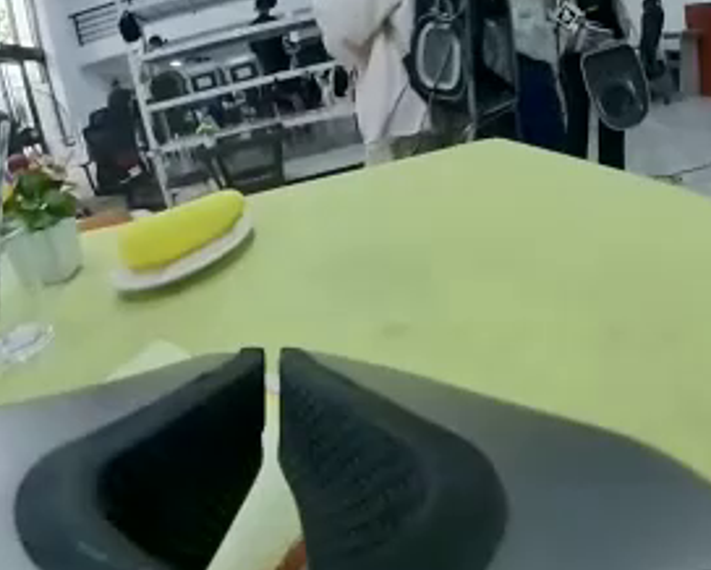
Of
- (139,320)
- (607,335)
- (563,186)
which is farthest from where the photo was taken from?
(563,186)

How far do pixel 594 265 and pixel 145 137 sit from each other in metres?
3.683

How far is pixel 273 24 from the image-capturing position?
2.613 meters

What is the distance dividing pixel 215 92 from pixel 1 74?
13.633 feet

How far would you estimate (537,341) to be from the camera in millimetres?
250

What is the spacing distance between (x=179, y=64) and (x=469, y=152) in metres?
3.165

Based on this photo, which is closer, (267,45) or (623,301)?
(623,301)

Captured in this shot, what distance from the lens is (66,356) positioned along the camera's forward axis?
28.6 centimetres

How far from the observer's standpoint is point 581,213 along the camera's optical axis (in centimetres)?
37.2

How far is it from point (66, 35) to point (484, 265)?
6.065m

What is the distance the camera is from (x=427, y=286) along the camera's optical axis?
322 mm

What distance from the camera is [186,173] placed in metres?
3.088

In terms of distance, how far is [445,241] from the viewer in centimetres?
37.7

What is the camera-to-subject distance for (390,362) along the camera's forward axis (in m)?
0.259

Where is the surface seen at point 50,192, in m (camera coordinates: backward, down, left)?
(-0.353, -0.085, 0.338)

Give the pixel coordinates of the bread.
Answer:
(249, 553)

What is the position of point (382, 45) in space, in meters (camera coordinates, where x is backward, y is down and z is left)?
(-0.834, -0.559, -0.087)

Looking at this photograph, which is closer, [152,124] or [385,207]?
[385,207]
